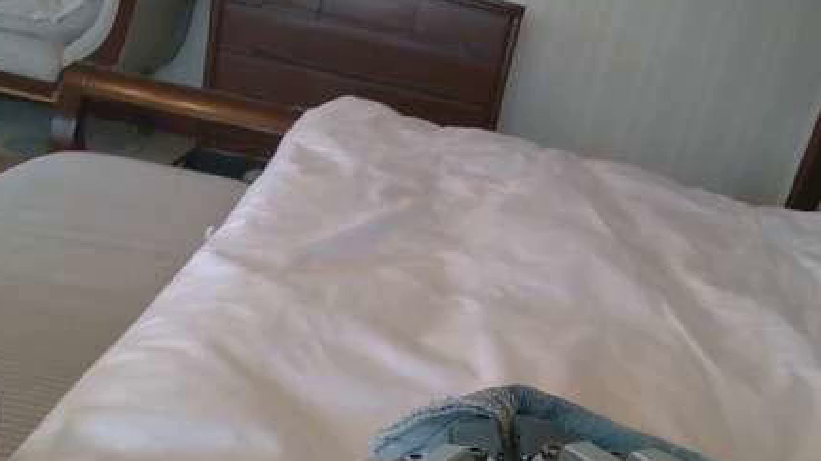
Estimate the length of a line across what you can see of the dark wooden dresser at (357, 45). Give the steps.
Physical size ≈ 113.1 cm
Endpoints: (213, 11), (505, 80)
Size in pixels = sqrt((505 - 213)^2 + (80 - 11)^2) = 300 px
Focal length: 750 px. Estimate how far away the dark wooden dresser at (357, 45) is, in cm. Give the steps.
Depth = focal length * physical size / size in pixels = 750 * 113.1 / 300 = 282.8 cm
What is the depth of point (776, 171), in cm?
364.9
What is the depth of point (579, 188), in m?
1.223
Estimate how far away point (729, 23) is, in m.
3.391
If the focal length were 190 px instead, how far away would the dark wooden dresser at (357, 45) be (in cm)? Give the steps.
Depth = focal length * physical size / size in pixels = 190 * 113.1 / 300 = 71.6 cm
